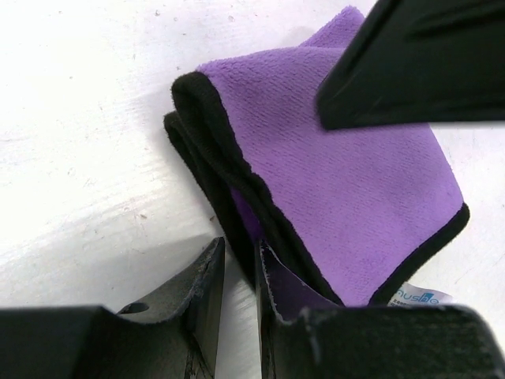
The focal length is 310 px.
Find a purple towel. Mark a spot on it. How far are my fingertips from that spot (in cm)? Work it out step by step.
Where the fingertips would meet: pixel (240, 243), depth ≈ 14.8 cm
Purple towel: pixel (357, 205), depth ≈ 16.1 cm
Forward = object depth - fingertip depth = 16.1 - 14.8 = 1.3 cm
Right of the fingertips ≈ 6.0 cm
Down from the fingertips ≈ -1.7 cm
Straight-line distance = √(forward² + right² + down²) = √(1.3² + 6.0² + (-1.7)²) = 6.4 cm
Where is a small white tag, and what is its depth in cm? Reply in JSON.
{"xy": [409, 295], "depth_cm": 16.6}
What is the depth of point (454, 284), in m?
0.218
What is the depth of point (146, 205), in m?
0.143
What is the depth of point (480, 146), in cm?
25.7
